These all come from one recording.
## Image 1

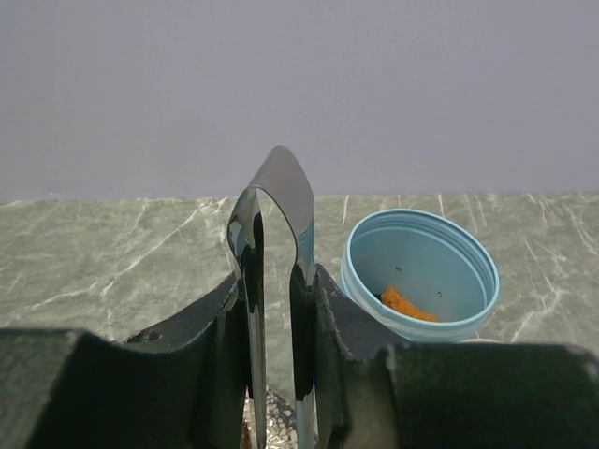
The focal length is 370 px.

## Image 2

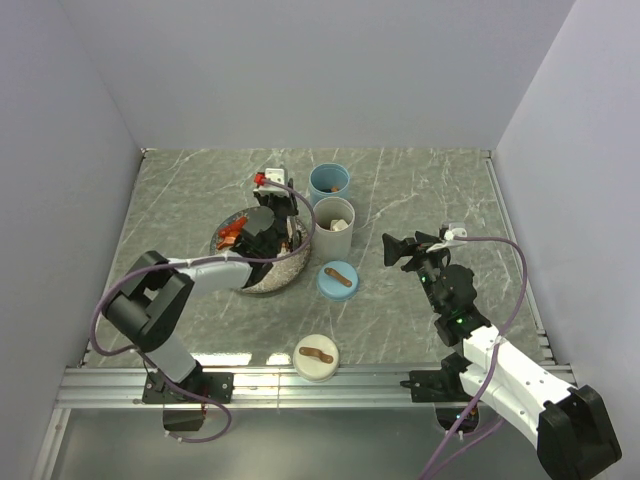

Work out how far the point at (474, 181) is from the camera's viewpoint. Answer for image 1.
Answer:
Approximately 570 mm.
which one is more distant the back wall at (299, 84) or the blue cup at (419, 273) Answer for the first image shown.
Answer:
The back wall.
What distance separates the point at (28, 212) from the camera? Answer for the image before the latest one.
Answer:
Approximately 459 mm.
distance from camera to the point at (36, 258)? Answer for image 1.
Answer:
Approximately 408 mm.
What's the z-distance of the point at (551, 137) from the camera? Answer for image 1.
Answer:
Approximately 529 mm.
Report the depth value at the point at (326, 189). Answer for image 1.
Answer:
Approximately 539 mm.
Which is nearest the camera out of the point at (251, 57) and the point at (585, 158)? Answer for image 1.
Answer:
The point at (251, 57).
